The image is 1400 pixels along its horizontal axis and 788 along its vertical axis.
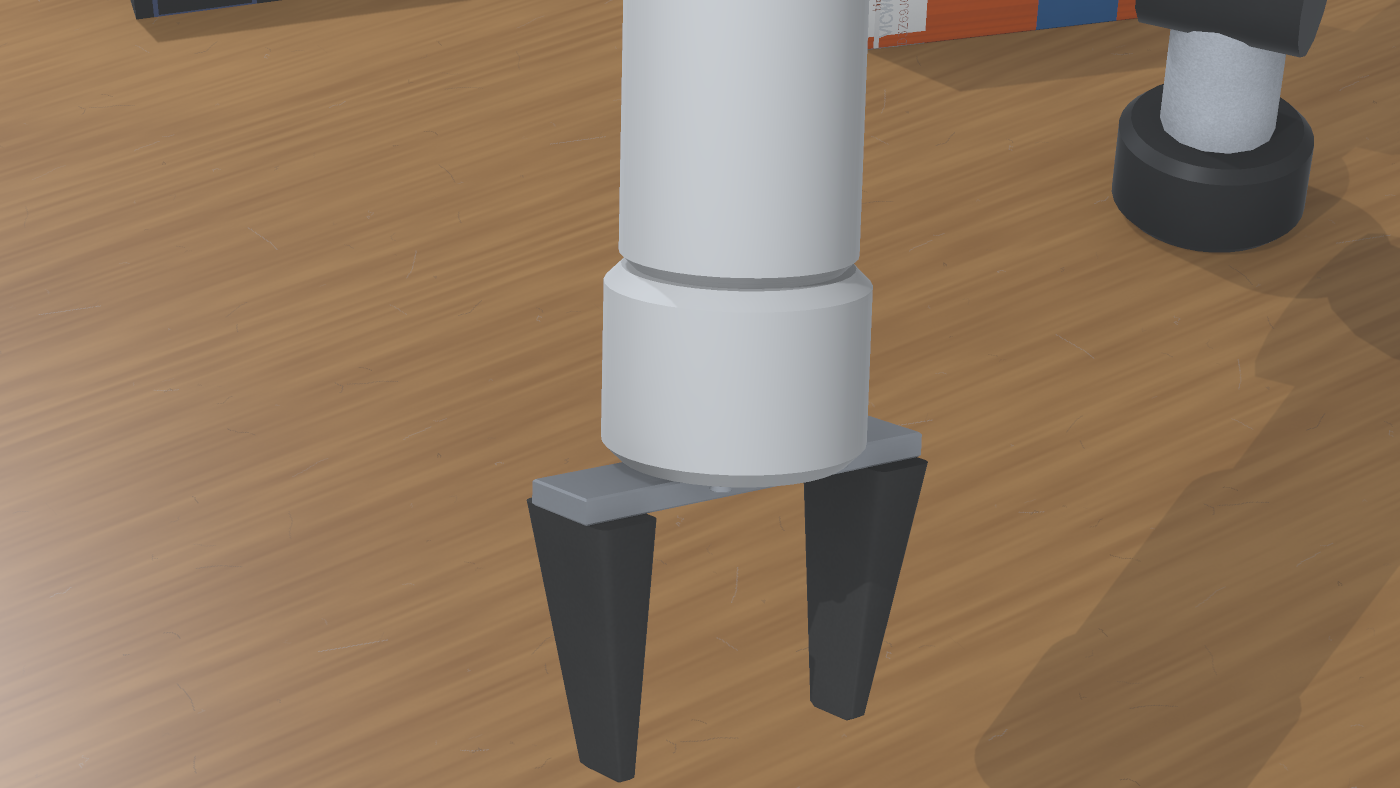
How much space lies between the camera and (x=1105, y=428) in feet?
3.418

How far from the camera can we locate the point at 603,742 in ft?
2.305

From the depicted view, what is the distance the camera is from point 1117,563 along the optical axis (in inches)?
38.86

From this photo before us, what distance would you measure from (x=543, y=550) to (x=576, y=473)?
1.8 cm

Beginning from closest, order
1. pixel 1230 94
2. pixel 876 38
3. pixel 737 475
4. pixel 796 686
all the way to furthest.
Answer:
pixel 737 475 → pixel 796 686 → pixel 1230 94 → pixel 876 38

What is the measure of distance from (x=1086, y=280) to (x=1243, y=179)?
2.53 inches

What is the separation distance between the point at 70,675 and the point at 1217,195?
430 millimetres

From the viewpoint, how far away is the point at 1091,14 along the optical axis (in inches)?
49.05

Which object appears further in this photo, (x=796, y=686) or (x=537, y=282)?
(x=537, y=282)

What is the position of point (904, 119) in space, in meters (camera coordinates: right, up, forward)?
(0.077, 0.103, 1.191)

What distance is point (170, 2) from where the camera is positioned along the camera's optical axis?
1241 mm

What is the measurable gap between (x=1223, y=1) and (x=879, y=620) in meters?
0.400

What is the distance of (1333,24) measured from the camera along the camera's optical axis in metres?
1.252

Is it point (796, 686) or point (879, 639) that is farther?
point (796, 686)

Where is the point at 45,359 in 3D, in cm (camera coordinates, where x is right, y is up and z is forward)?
(-21.9, 1.2, 106.3)

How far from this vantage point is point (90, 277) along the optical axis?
1.102 metres

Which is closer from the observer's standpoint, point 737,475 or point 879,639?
point 737,475

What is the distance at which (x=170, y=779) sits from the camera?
0.905 m

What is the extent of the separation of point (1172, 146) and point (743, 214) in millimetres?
471

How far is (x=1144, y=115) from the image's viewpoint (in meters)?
1.130

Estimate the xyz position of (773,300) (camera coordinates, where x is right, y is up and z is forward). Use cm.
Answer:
(1.6, 2.0, 67.7)

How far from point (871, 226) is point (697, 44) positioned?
0.472m

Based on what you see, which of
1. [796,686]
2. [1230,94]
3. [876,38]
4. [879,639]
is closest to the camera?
[879,639]
